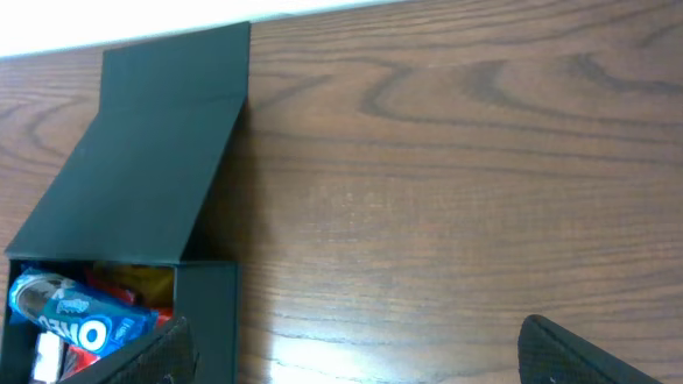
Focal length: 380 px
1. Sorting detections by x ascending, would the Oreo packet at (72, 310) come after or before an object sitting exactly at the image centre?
before
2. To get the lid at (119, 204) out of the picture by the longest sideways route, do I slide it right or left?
right
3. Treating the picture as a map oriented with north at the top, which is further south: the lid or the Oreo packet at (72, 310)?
the Oreo packet
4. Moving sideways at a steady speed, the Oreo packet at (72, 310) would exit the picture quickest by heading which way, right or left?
left
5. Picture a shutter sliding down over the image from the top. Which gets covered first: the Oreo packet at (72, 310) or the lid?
the lid
